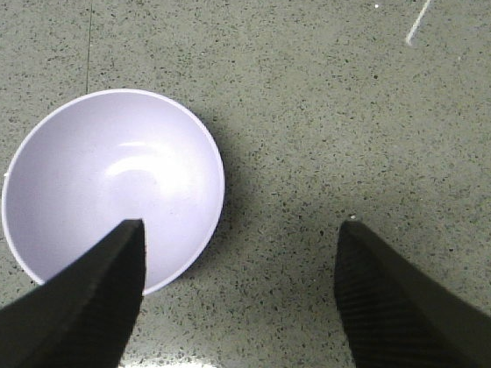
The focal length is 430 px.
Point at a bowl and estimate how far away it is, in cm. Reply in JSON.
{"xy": [114, 185], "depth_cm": 31.2}
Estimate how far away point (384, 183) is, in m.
0.326
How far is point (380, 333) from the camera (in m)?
0.089
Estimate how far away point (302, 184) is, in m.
0.326
